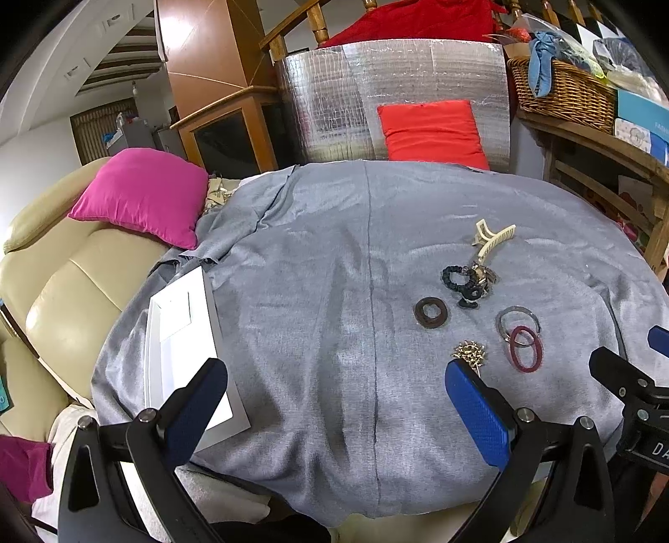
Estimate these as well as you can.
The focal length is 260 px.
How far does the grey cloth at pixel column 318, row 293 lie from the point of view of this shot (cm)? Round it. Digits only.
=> 39
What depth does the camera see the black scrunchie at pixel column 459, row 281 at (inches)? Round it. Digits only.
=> 14
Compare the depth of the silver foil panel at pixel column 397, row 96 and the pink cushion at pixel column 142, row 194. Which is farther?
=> silver foil panel
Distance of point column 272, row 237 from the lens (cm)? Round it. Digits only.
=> 57
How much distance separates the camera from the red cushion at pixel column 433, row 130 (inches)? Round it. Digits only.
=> 32
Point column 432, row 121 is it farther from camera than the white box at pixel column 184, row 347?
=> Yes
